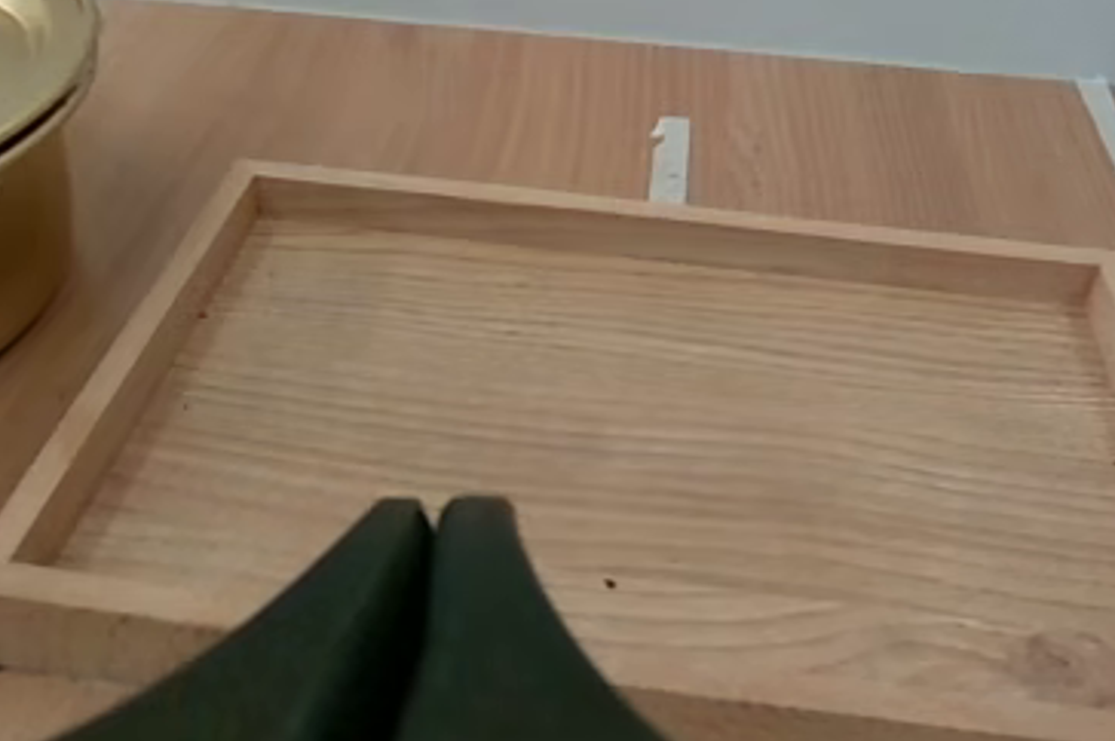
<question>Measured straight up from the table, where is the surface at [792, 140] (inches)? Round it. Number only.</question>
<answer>0</answer>
